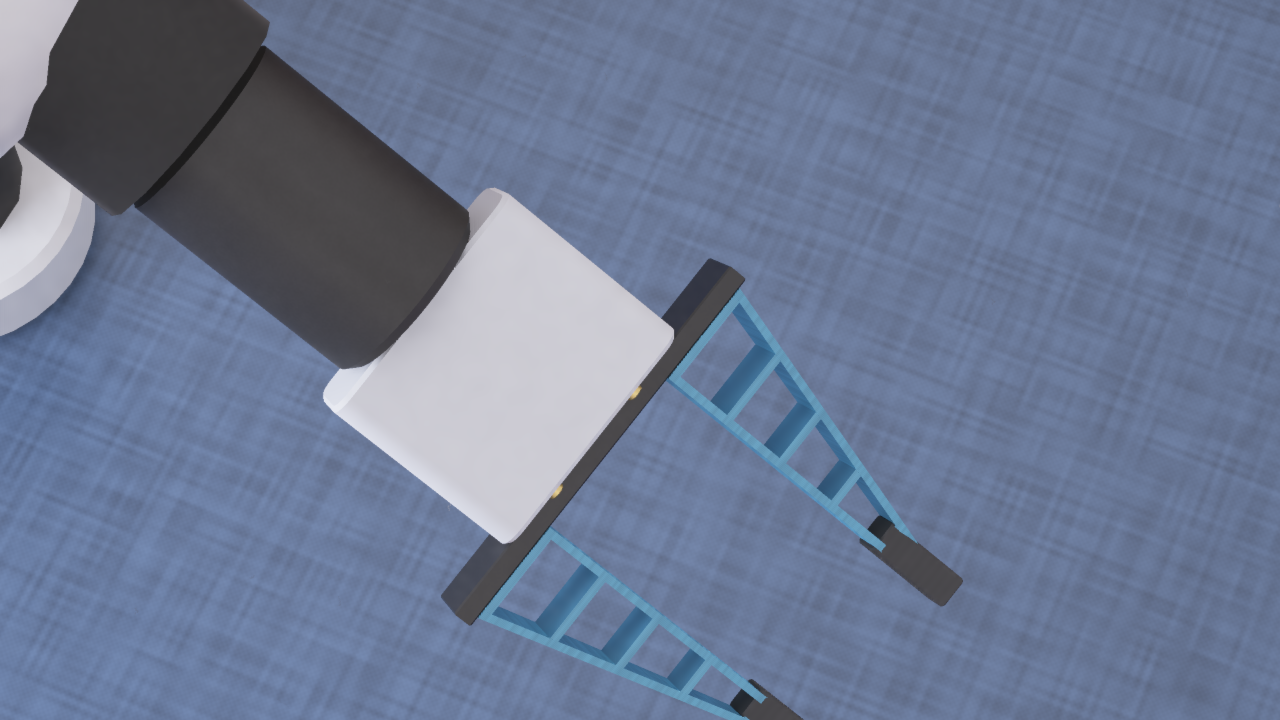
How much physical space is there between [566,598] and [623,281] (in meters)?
0.392

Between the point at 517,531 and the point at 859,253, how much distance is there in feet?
1.422

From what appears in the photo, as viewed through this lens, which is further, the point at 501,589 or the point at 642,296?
the point at 642,296

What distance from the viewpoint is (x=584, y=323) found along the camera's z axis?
859mm

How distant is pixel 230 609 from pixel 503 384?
37.9 cm

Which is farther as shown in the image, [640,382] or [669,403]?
[669,403]

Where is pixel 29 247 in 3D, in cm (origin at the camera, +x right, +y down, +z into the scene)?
(-23.4, -4.3, 123.4)

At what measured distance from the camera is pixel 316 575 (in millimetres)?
1211

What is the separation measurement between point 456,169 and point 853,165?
15.9cm

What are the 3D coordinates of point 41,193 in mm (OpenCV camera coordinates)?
(-232, -64, 1244)

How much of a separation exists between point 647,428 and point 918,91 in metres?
0.186

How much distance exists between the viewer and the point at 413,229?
837mm

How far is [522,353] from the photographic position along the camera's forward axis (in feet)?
2.810

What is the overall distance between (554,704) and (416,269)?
0.385m

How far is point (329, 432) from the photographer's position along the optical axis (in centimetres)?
123.7

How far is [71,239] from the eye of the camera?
124.4 centimetres

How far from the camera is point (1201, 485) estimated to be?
1226 millimetres

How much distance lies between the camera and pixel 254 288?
84.1 centimetres

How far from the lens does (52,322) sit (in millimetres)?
1259

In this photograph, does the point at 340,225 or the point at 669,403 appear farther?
the point at 669,403

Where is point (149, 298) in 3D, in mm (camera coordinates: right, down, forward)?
(-193, -24, 1263)
